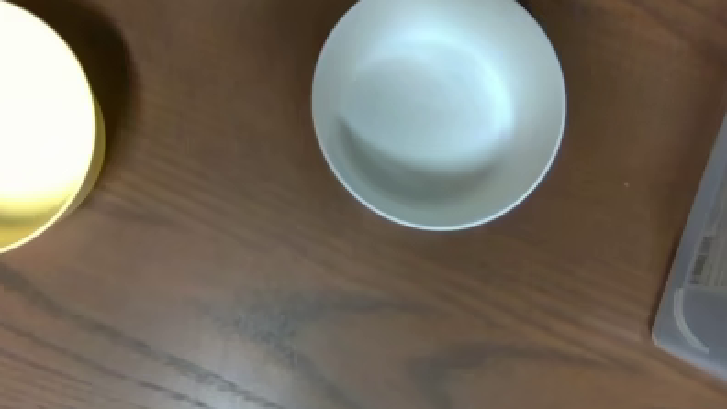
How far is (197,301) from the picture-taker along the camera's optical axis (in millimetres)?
313

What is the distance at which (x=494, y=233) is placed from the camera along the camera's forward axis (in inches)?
12.79

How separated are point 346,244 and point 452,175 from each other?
2.69 inches

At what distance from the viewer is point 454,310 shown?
1.053 feet

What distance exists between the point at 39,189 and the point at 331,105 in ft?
0.519

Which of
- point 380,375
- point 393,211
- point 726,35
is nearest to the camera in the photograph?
point 393,211

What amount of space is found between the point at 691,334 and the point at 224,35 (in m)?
0.284

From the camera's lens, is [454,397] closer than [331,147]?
No

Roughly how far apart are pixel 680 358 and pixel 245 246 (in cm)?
24.8

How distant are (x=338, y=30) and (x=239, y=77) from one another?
66 mm

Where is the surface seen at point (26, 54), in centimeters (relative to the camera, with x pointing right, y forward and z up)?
(-16.8, 29.9, 7.5)

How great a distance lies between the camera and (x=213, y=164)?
1.043 ft

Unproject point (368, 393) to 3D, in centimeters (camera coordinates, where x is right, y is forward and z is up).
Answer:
(0.2, 31.6, -10.2)

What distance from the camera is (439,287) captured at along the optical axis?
32.1 cm

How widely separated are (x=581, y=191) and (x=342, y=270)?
0.453 ft

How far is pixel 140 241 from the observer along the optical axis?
0.313 metres

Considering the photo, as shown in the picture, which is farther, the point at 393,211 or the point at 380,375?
the point at 380,375

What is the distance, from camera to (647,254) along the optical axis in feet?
1.082

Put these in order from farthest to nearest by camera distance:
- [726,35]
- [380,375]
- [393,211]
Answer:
1. [726,35]
2. [380,375]
3. [393,211]

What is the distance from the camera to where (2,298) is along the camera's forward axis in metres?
0.307

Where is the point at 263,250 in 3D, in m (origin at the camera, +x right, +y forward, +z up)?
(-0.053, 0.317, -0.025)

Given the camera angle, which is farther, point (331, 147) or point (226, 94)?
point (226, 94)

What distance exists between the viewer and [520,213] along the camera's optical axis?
32.7 cm
